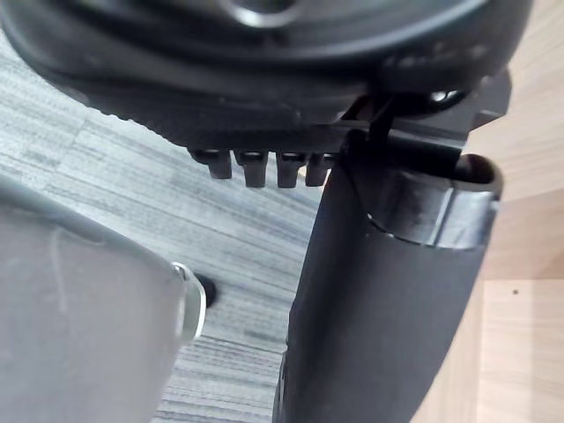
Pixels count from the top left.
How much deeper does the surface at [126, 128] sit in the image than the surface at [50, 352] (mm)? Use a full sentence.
The front-to-back separation from the surface at [50, 352] back to the surface at [126, 128] is 372 millimetres.
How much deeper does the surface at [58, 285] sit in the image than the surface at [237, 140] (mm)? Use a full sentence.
The front-to-back separation from the surface at [237, 140] back to the surface at [58, 285] is 29 millimetres.
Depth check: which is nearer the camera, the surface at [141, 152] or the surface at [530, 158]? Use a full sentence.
Of the surface at [530, 158] and the surface at [141, 152], the one nearer the lens is the surface at [530, 158].
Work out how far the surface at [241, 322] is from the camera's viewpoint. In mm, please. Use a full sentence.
From the viewpoint of this photo, the surface at [241, 322] is 509 millimetres away.
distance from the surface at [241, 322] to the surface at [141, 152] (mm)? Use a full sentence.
Measured point to point, the surface at [241, 322] and the surface at [141, 152] are 371 millimetres apart.
